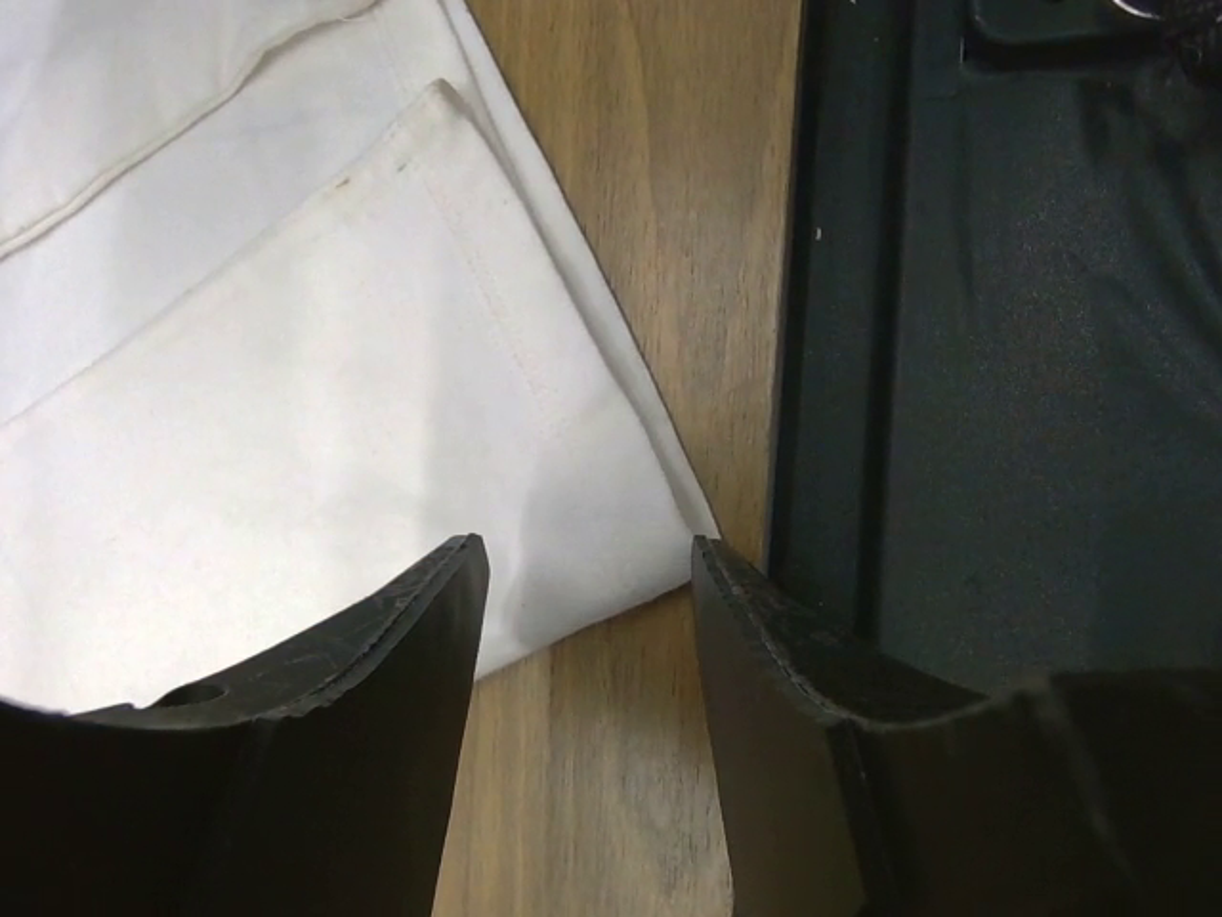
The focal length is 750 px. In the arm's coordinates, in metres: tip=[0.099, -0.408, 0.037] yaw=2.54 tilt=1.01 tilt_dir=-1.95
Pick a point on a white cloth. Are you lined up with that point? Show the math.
White cloth: at (270, 392)
Going straight down, the gripper lands at: (619, 548)
Error right in the image ≈ -0.098 m
Error up in the image ≈ 0.042 m
Image right, in the arm's axes = (cos(yaw), sin(yaw)) = (cos(2.54), sin(2.54)) = (-0.824, 0.566)
Image up, in the arm's axes = (-sin(yaw), cos(yaw)) = (-0.566, -0.824)
Move = error right × image right + error up × image up = -0.098 × (-0.824, 0.566) + 0.042 × (-0.566, -0.824) = (0.057, -0.090) m
Target = tip + move = (0.099, -0.408) + (0.057, -0.090) = (0.156, -0.498) m
Length of the move = √(0.057² + (-0.090)²) = 0.107 m
Lined up (within 0.02 m)? 0.107 ≥ 0.02, so no
